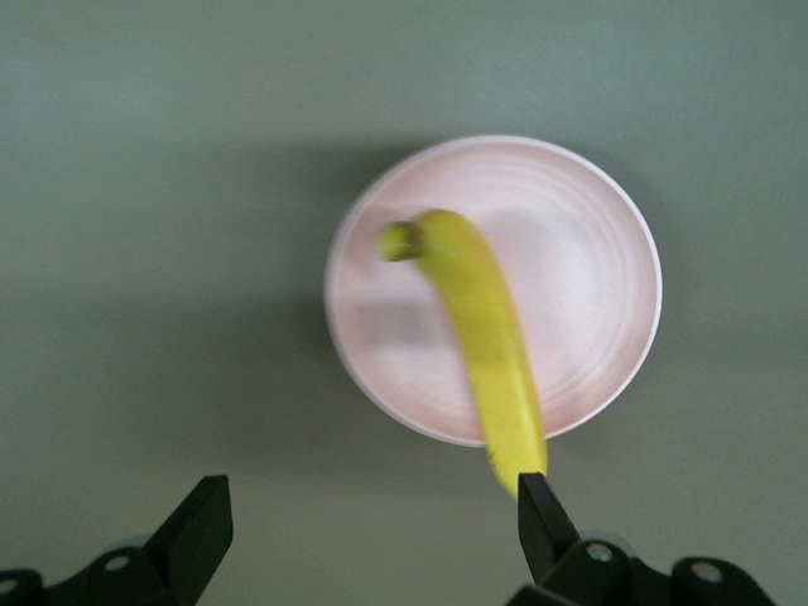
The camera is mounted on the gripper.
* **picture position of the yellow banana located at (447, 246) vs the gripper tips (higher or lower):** higher
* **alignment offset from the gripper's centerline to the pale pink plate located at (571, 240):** right 110 mm, up 83 mm
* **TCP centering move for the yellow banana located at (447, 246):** right 33 mm, up 79 mm
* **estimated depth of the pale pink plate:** 292 mm
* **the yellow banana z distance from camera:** 256 mm
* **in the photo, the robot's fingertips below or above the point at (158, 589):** above
